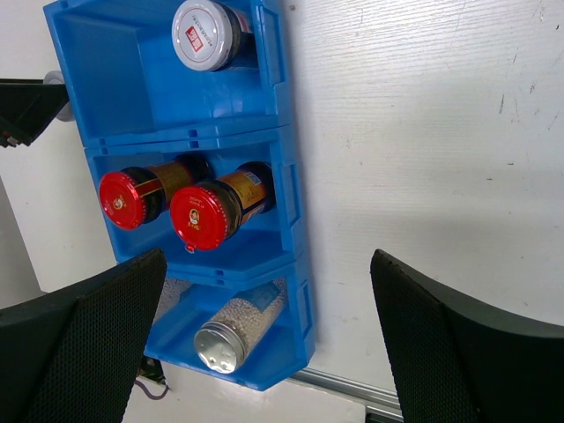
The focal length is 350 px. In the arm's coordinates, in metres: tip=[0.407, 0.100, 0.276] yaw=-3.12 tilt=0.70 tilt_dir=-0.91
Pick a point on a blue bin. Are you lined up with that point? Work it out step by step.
Blue bin: pixel (134, 94)
Going straight down, the gripper lands at: (386, 159)
Gap right in the image: about -0.330 m
Gap up in the image: about 0.063 m
Image right, in the arm's axes = (cos(yaw), sin(yaw)) = (cos(-3.12), sin(-3.12)) = (-1.000, -0.022)
Image up, in the arm's axes = (-sin(yaw), cos(yaw)) = (0.022, -1.000)
Move = gap right * image right + gap up * image up = -0.330 * (-1.000, -0.022) + 0.063 * (0.022, -1.000) = (0.331, -0.056) m
Goal = tip + move = (0.407, 0.100) + (0.331, -0.056) = (0.738, 0.044) m
Length of the move = sqrt(0.331^2 + (-0.056)^2) = 0.336 m
Lined up (within 0.02 m)? 0.336 >= 0.02, so no
